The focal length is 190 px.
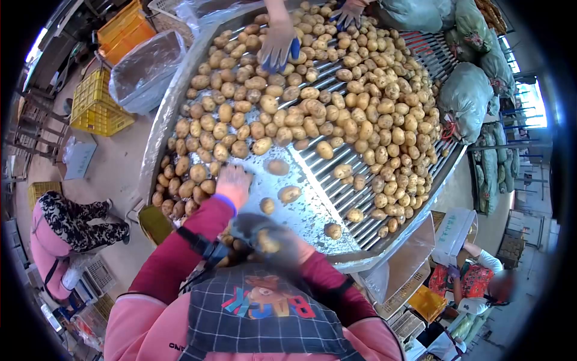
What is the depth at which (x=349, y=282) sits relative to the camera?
364 mm

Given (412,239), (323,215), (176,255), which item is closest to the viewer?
(176,255)

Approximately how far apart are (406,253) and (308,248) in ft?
2.489

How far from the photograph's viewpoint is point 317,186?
54.6 centimetres

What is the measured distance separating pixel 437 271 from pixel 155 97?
2.190 metres

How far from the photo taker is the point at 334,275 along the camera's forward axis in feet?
1.252

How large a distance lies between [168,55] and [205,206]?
95.9 centimetres

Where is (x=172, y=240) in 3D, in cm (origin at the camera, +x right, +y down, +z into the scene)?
(-21.0, 12.1, 29.3)

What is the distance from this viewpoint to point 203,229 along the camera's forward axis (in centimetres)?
33.6

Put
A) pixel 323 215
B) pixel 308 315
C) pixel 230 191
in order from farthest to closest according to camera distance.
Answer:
pixel 323 215, pixel 230 191, pixel 308 315

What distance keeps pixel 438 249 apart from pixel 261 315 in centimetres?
138.3

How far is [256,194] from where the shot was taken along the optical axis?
52.6 centimetres

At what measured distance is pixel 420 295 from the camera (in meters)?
1.190

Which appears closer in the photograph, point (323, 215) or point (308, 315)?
point (308, 315)

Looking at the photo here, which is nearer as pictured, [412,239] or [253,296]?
[253,296]

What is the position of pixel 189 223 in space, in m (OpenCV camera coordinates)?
(-0.191, 0.094, 0.334)

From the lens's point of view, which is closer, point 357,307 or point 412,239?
point 357,307

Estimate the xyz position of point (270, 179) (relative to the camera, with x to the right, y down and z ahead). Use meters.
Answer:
(-0.034, 0.007, 0.531)

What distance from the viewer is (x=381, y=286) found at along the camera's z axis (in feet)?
1.878

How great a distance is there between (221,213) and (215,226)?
0.104 ft

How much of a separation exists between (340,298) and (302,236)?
245mm

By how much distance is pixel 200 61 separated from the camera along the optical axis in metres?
0.434

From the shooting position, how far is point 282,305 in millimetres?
230
